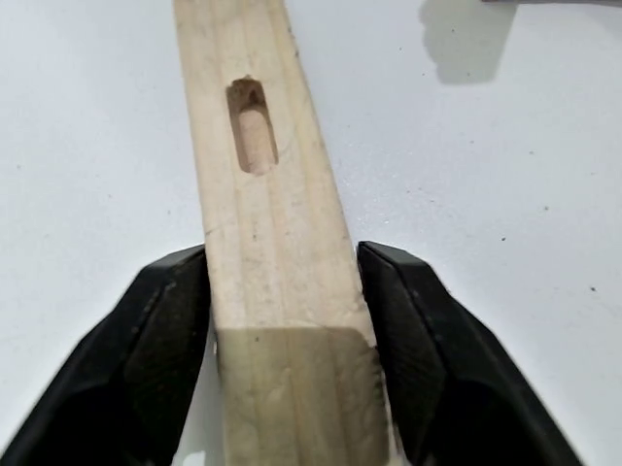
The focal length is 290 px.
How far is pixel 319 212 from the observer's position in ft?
0.266

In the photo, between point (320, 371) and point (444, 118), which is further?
point (444, 118)

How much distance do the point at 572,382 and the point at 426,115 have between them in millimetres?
100

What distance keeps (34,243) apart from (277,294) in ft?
0.310

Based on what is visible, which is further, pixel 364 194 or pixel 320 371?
pixel 364 194

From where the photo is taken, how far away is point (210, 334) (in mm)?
89

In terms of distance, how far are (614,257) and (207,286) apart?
0.430 feet

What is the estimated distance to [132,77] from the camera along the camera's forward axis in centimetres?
12.0

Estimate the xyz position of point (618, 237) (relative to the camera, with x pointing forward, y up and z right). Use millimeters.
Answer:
(98, 2, 106)

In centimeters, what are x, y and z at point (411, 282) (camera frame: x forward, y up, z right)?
(6.5, -0.9, 2.3)

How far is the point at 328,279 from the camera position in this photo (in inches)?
2.97

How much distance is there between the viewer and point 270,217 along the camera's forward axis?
80 millimetres

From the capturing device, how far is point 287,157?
8.6cm

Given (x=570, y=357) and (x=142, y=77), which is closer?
(x=570, y=357)

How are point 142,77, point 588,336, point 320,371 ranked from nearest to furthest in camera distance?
1. point 320,371
2. point 588,336
3. point 142,77

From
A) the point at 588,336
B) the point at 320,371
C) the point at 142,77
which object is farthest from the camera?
the point at 142,77

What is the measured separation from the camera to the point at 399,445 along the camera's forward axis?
6.8 cm

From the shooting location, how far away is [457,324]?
5.7cm

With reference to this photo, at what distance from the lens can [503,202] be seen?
10.3 cm

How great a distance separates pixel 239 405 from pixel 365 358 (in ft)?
0.103

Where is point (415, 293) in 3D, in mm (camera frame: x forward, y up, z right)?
(62, -11, 23)

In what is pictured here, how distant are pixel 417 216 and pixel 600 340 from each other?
0.066 m

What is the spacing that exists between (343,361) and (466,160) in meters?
0.085
